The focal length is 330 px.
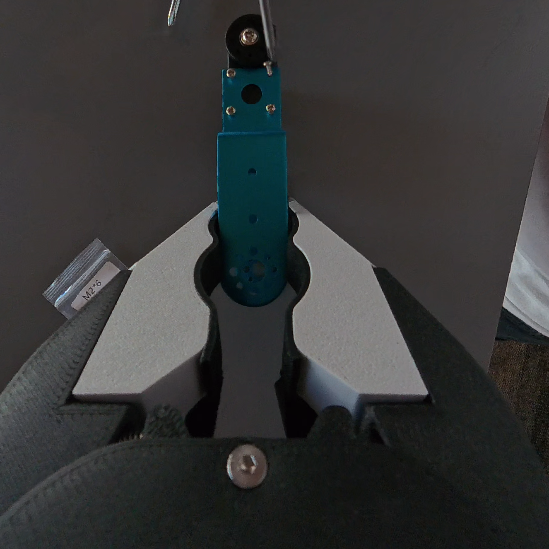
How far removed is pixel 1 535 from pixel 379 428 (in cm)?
5.7

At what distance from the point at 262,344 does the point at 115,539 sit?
0.421 feet

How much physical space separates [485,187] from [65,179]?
0.222m

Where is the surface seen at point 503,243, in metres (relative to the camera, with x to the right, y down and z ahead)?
(0.114, -0.017, 0.172)

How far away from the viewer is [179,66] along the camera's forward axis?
169 mm

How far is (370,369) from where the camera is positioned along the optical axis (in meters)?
0.072

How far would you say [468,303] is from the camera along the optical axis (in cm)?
17.3

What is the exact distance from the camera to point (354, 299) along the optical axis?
3.43 inches

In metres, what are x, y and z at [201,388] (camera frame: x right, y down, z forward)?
(-0.016, 0.025, 0.077)

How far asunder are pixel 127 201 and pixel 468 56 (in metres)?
0.197

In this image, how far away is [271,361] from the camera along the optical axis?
0.574ft

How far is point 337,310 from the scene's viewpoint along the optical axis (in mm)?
84

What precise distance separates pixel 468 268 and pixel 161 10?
0.216 metres

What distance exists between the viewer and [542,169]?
8.13 inches

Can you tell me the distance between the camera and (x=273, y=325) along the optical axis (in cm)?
17.4

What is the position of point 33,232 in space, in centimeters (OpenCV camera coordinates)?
(-13.1, -2.4, 17.2)

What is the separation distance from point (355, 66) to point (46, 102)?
6.78 inches

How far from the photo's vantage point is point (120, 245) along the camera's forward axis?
0.173m
